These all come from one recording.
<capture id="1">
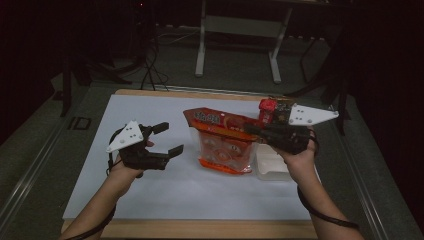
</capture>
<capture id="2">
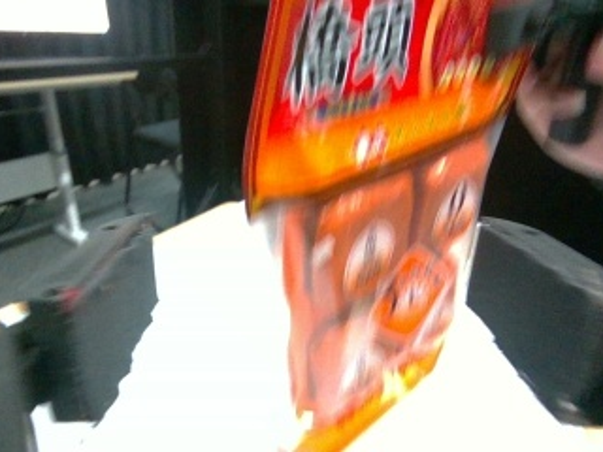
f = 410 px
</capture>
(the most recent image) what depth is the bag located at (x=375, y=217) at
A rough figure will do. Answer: 8 in.
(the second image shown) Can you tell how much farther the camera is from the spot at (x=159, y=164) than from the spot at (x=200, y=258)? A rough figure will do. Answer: 87 in.
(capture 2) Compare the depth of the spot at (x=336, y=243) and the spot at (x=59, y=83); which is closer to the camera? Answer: The spot at (x=336, y=243).
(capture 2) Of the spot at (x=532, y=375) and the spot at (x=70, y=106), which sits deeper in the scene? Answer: The spot at (x=70, y=106).
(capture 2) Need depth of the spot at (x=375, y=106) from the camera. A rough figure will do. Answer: 7 in.
